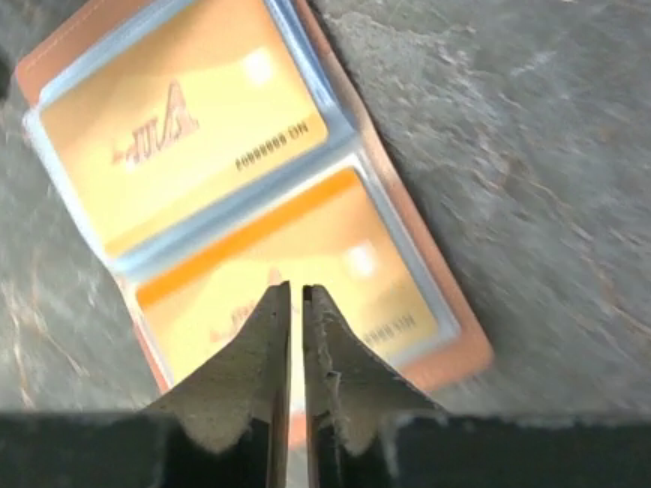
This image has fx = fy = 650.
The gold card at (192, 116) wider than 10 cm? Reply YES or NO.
NO
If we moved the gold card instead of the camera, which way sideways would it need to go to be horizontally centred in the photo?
right
